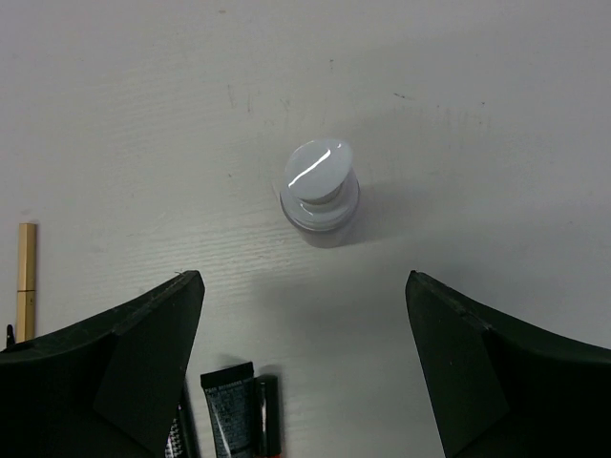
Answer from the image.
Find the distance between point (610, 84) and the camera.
Approx. 21.1 cm.
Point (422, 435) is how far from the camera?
Approx. 19.9 cm.
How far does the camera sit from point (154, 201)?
Approx. 22.3 cm.
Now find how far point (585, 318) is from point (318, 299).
Approx. 14.4 cm.
